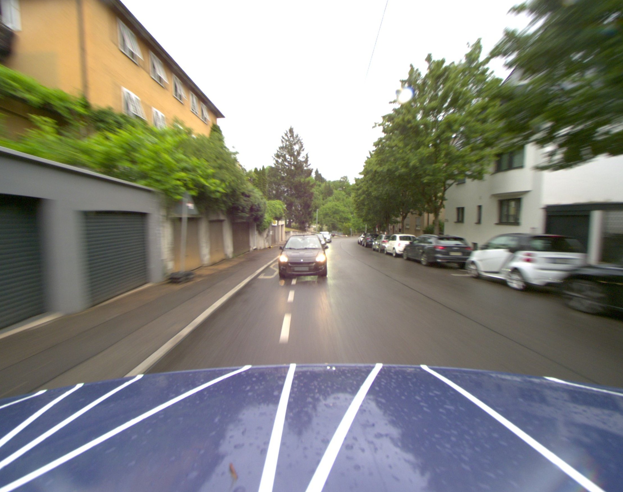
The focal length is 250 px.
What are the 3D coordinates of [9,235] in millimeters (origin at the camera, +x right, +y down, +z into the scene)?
(-4716, -153, 3612)

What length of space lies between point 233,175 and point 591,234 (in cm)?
1496

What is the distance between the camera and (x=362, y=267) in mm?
11754

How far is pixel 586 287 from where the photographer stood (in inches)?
214

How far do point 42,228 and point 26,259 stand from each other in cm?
58

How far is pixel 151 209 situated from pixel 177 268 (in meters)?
2.47

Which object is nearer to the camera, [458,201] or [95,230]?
[95,230]

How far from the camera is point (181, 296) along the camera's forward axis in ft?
21.4

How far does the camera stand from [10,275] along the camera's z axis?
3.65 metres

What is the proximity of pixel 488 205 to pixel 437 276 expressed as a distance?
10.7 m

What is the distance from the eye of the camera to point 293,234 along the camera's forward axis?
126 feet

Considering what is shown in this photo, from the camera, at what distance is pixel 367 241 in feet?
89.7

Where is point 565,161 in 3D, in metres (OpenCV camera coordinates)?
(6.97, -2.36, 7.54)

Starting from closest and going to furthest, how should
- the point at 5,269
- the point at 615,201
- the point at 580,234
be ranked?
the point at 5,269
the point at 580,234
the point at 615,201

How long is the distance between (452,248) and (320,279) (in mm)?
6024

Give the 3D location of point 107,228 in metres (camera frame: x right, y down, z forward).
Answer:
(-4.63, -0.40, 5.41)

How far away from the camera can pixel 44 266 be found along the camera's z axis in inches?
156

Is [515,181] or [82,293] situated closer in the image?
[82,293]

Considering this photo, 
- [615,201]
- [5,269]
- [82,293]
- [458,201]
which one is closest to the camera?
[5,269]

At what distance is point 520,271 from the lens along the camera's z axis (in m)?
7.04

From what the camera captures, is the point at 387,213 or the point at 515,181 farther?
the point at 387,213

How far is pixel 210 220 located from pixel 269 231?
12.8 m

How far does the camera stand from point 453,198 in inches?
852
